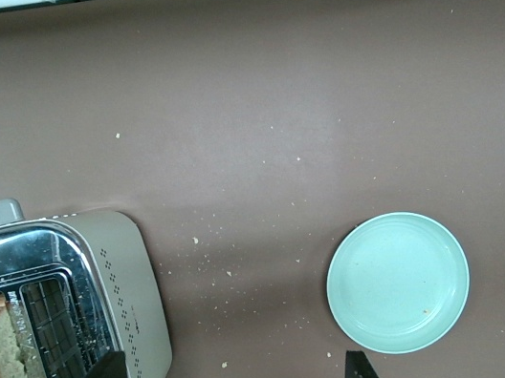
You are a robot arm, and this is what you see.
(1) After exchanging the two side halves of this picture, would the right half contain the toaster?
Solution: yes
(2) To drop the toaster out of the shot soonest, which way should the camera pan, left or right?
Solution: right
